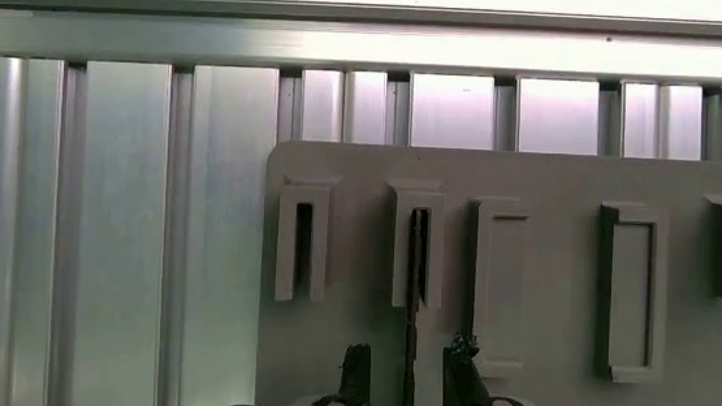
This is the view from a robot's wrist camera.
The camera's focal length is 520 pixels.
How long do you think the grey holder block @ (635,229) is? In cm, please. 6.0 cm
